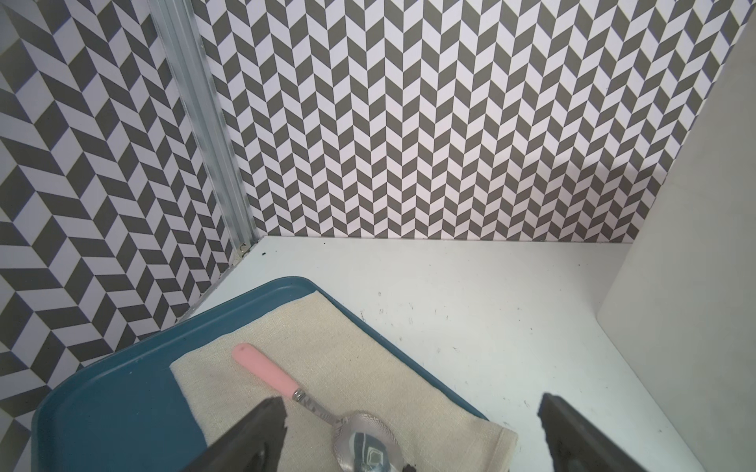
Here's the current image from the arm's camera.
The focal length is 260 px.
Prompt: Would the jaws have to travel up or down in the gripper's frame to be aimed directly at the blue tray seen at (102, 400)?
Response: down

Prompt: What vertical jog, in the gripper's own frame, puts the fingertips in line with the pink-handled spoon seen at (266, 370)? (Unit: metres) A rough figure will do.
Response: down by 0.11 meters

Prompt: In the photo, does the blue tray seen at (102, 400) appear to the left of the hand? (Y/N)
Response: Y

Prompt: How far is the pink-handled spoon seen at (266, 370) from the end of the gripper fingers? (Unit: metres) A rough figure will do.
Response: 0.19 meters

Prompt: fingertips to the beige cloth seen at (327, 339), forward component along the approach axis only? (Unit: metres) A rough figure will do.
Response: 0.14 meters

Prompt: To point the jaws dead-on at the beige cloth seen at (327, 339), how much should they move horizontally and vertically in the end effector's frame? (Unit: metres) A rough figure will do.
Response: left by 0.08 meters, down by 0.11 meters

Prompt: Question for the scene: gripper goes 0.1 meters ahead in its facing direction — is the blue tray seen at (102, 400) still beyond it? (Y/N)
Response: N

